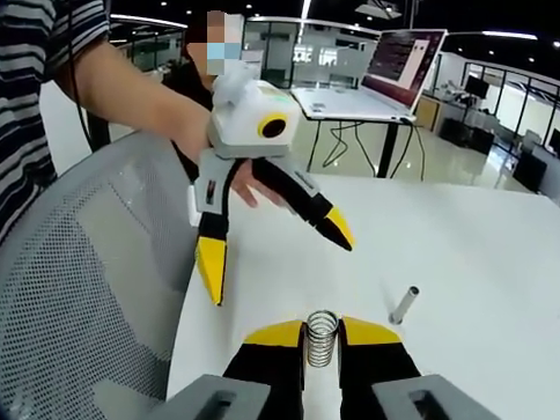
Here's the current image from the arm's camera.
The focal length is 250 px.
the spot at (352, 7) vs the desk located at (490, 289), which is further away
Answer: the spot at (352, 7)
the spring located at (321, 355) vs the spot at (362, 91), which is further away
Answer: the spot at (362, 91)
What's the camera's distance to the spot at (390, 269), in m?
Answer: 0.305 meters
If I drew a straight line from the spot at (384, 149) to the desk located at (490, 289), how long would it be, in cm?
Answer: 60.9 centimeters
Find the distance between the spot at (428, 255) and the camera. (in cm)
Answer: 32.6 centimeters
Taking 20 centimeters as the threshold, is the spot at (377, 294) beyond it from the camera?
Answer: yes
